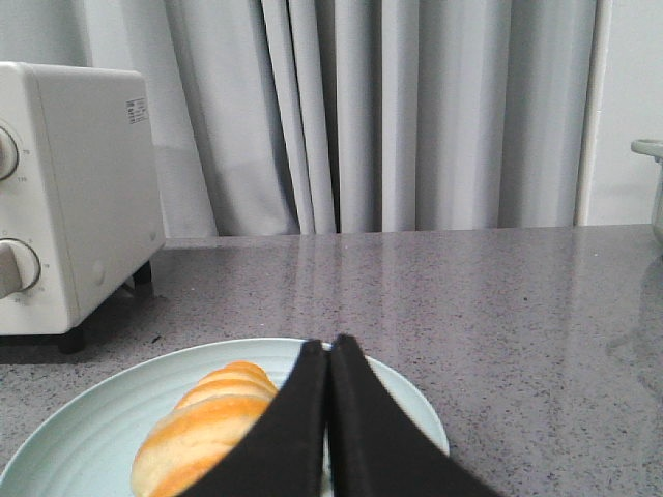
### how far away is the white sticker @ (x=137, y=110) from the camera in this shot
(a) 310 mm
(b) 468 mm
b

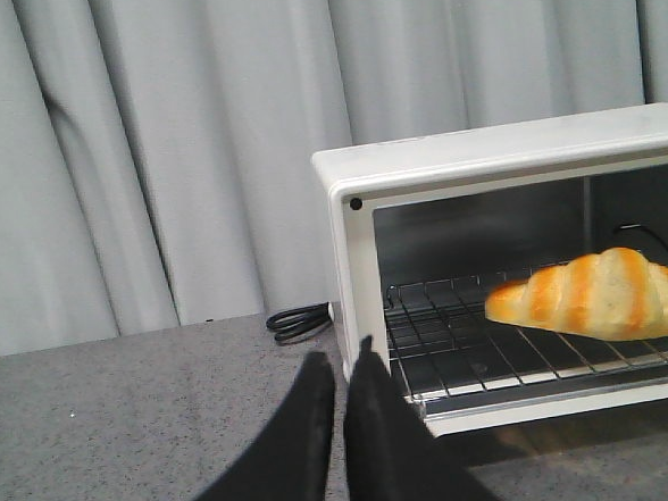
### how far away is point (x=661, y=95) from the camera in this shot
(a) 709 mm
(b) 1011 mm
a

